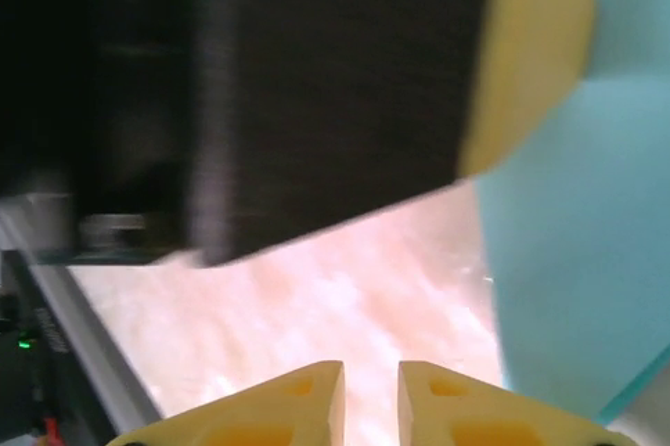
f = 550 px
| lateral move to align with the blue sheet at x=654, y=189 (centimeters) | 4.8 to the right |
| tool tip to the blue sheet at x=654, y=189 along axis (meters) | 0.013 |
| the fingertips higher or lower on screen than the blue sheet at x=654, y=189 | lower |
